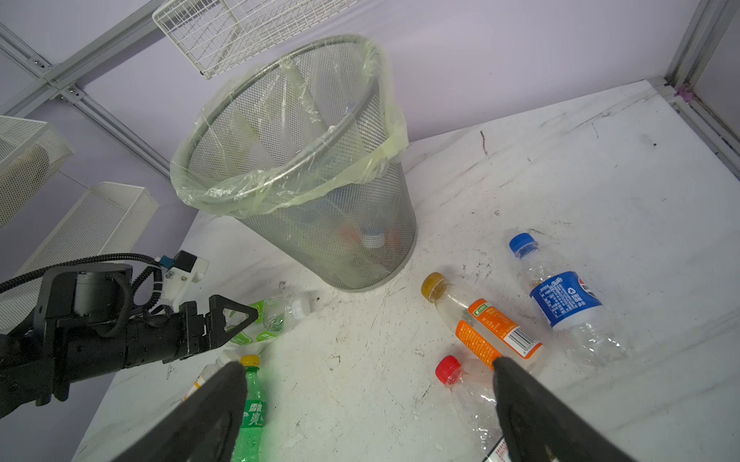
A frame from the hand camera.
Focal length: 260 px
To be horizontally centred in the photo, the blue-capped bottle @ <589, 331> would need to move left.
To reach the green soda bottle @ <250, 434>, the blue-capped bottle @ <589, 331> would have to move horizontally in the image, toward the left.
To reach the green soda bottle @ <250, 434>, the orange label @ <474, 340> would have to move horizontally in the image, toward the left.
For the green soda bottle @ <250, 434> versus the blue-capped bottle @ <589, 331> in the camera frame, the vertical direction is down.
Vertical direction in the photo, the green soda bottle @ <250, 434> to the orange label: up.
